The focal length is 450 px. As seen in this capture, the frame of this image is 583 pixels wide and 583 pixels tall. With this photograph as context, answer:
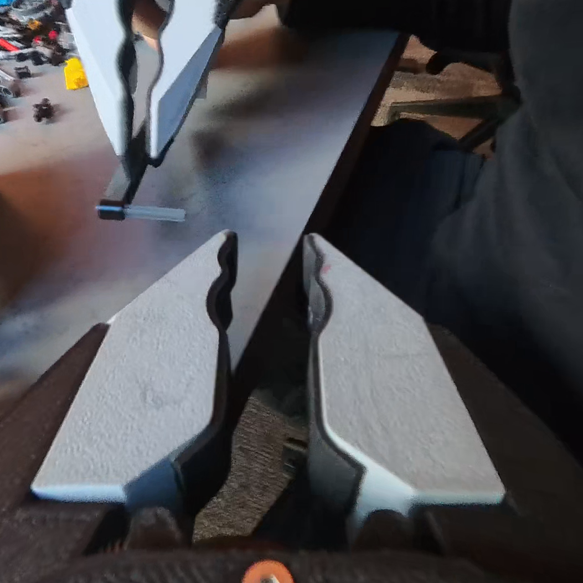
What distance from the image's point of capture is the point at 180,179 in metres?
0.221

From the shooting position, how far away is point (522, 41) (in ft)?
0.481

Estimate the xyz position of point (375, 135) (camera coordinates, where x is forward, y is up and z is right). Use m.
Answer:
(0.359, 0.126, 0.067)

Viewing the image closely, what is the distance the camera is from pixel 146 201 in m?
0.210

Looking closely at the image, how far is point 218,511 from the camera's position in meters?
0.767

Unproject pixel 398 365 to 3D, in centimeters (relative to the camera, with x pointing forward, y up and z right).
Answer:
(8.6, -1.4, 2.0)

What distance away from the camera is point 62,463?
6.6cm

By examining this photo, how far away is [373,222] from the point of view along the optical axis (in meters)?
0.289

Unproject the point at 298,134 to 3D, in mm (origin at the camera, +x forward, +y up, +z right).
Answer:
(246, 88, 3)

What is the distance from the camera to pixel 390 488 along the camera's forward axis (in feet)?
0.217

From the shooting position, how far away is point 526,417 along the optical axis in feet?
0.252

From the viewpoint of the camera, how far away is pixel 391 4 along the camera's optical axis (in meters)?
0.315

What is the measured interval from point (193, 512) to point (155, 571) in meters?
0.025
